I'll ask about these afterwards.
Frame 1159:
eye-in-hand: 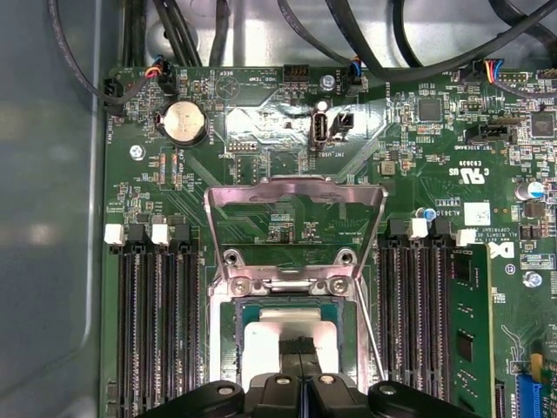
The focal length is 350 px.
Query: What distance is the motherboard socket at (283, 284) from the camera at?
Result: About 16.2 cm
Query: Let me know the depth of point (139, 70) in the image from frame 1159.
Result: About 17.3 cm
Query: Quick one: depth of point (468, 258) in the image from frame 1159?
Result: About 14.9 cm
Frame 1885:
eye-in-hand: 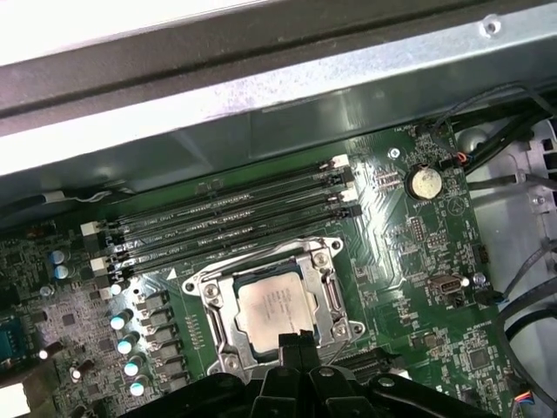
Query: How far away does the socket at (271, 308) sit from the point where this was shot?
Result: About 20.8 cm
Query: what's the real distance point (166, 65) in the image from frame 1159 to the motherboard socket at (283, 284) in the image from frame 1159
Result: About 11.5 cm
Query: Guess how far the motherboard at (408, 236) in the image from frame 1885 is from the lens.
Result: About 22.3 cm
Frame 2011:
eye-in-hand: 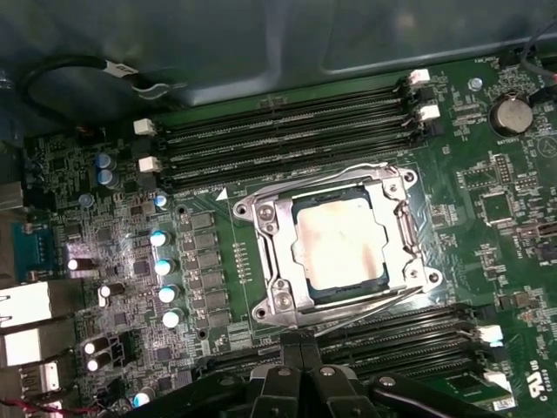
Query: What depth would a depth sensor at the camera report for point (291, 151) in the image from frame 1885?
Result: About 20.9 cm
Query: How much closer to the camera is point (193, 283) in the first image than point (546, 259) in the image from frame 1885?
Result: 8.2 cm
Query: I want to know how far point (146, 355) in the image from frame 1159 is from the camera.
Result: About 16.2 cm
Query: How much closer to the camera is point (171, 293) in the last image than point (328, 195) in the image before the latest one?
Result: 4.0 cm
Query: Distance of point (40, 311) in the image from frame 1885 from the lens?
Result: About 20.5 cm
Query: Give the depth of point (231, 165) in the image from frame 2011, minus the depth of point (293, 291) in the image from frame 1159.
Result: 2.8 cm
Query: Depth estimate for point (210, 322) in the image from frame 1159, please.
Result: About 16.4 cm
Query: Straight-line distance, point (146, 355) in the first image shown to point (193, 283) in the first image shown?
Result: About 4.1 cm
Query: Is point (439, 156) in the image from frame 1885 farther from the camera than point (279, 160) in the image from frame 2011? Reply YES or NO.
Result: YES
